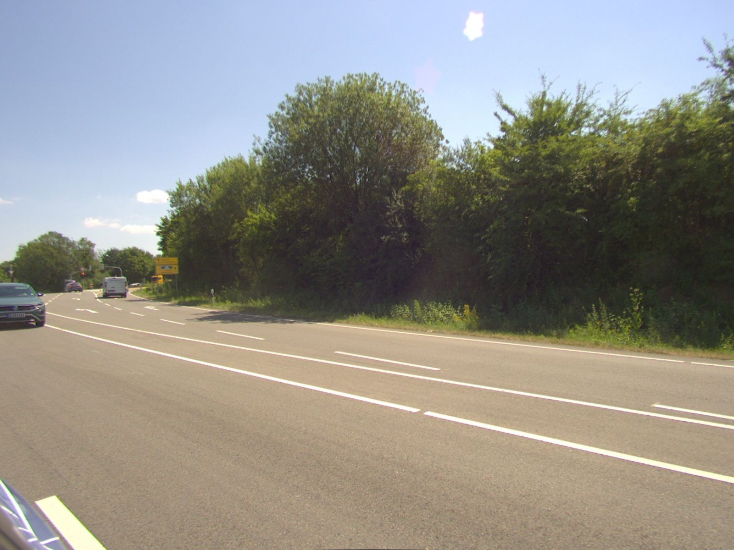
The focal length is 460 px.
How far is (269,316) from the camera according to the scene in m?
21.2

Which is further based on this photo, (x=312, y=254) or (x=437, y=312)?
(x=312, y=254)

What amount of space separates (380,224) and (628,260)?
9.86m

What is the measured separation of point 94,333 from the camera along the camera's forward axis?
1475 centimetres

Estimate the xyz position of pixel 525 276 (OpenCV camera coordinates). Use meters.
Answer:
(5.62, 0.03, 16.09)

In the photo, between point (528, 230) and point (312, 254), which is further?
point (312, 254)

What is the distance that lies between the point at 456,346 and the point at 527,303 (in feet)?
19.9

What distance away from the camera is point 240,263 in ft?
121

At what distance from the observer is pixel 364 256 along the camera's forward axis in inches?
934

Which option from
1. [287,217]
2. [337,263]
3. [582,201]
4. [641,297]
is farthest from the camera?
[287,217]

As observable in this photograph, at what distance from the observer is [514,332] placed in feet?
43.9

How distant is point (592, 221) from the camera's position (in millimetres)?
16644

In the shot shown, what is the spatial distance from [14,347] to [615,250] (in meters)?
17.6

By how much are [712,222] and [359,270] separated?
48.7 ft

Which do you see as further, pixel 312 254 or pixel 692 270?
pixel 312 254

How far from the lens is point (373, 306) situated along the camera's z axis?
19.1 m

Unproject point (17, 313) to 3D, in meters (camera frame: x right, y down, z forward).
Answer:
(-12.68, 1.35, 16.85)

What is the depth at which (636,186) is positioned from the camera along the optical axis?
44.3 ft

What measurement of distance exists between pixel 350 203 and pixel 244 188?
44.6ft

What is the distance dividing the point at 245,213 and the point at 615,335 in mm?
30182

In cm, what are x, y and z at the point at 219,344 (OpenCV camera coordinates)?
(-372, 170, 1166)

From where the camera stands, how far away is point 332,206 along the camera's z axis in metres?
23.6

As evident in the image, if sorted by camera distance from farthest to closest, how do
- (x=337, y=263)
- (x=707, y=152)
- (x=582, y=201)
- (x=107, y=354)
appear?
(x=337, y=263), (x=582, y=201), (x=707, y=152), (x=107, y=354)
